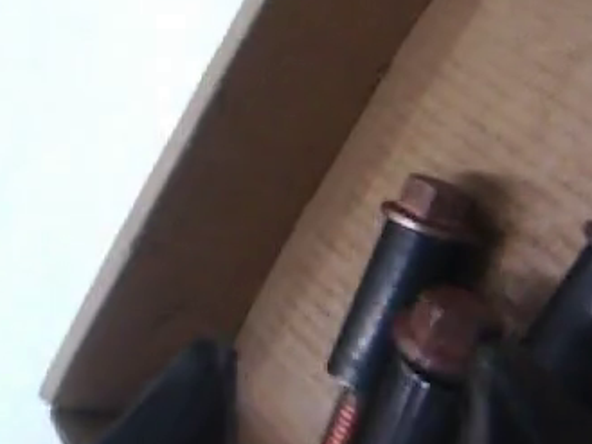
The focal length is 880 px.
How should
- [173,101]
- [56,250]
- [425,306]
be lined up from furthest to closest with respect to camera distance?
1. [56,250]
2. [173,101]
3. [425,306]

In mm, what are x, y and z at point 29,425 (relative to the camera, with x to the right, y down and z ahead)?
(-77, 59, 269)

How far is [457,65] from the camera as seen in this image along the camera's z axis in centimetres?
18.6

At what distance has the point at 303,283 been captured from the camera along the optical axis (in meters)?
0.20

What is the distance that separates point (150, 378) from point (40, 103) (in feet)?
0.41

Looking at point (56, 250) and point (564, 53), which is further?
point (56, 250)

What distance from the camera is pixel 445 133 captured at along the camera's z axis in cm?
18.6

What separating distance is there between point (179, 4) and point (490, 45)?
0.11 meters

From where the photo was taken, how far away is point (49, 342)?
0.27 m

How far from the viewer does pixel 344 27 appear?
18.5 centimetres

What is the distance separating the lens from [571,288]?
0.14 m

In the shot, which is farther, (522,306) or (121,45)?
(121,45)

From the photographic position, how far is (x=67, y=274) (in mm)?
269

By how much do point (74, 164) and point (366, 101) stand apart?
0.375 feet

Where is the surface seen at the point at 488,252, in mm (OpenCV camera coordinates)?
(39, 6, 174)

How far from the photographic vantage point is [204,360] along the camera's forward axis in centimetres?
10.8

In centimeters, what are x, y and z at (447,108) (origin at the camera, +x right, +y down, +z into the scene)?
(3.3, -2.4, 18.6)

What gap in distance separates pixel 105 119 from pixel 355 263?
0.11 meters

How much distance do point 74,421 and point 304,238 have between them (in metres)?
0.06

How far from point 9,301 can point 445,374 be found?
175 mm

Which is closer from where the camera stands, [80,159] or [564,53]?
[564,53]

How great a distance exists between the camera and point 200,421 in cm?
9.5

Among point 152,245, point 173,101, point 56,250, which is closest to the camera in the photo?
point 152,245
